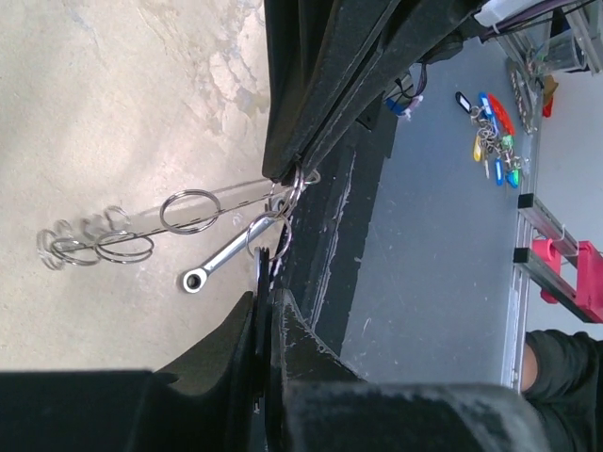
The spot at (x=231, y=205) from the slim silver wrench at (x=220, y=260), distance? Roughly is fine.
Answer: The segment joining the spot at (x=231, y=205) and the slim silver wrench at (x=220, y=260) has a length of 5 centimetres.
distance from camera to the slim silver wrench at (x=220, y=260)? Roughly is fine.
Answer: In camera coordinates, the slim silver wrench at (x=220, y=260) has a depth of 35 centimetres.
Could you check if the spot at (x=214, y=266) is closer to the camera than 19 centimetres?
Answer: no
I need to know: is the spot at (x=595, y=175) over 110 centimetres from the camera?
Answer: yes
Check whether the spot at (x=231, y=205) lies at a greater depth than the spot at (x=114, y=250).
Answer: yes
Compared with the spot at (x=352, y=266), is the spot at (x=301, y=119) farther from the camera?
Answer: no
how far away is the spot at (x=135, y=104) from the camera in this shot
Roughly is fine.
Answer: The spot at (x=135, y=104) is at a depth of 32 centimetres.
